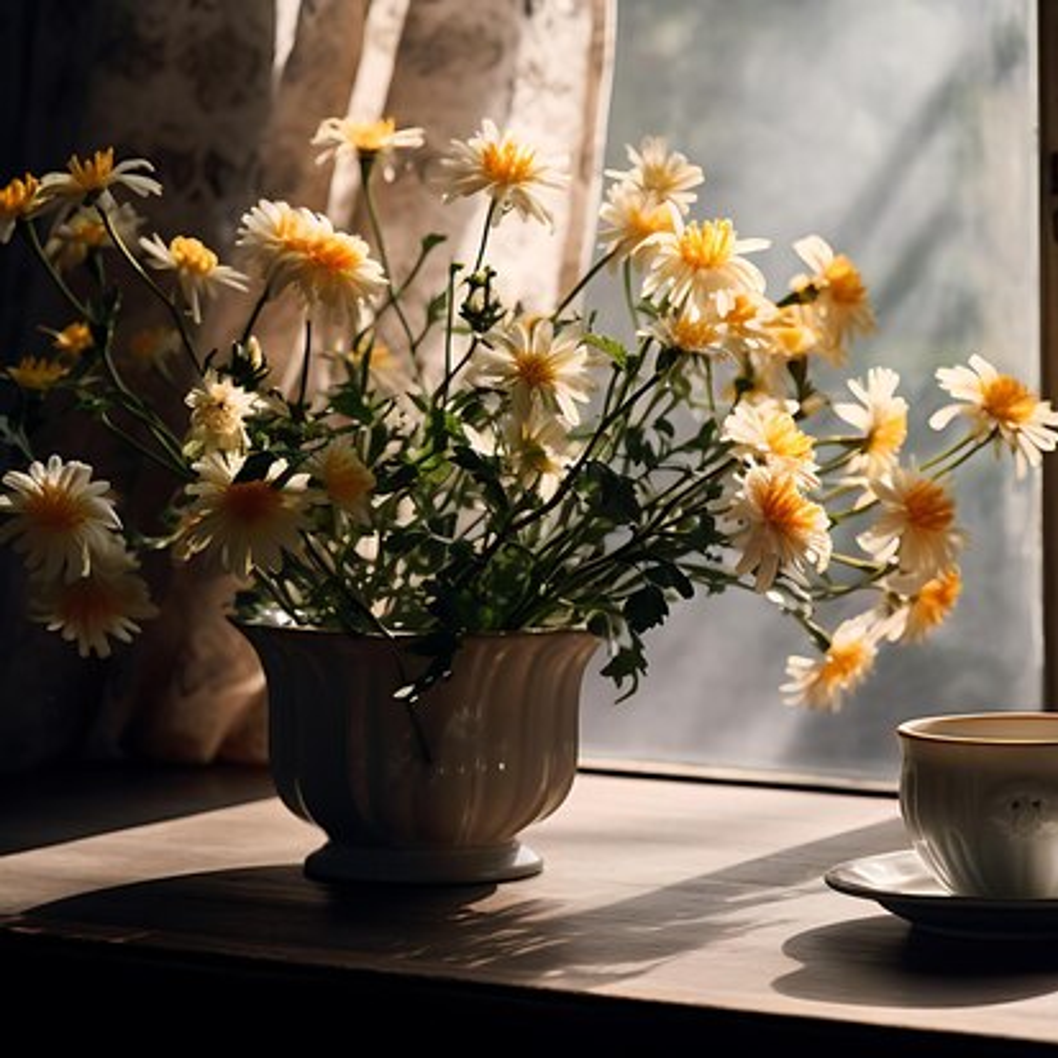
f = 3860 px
Question: For a 0.3 meters opening, is the fluted white vase at 421,751 narrow enough?
(1) No (2) Yes
Answer: (2)

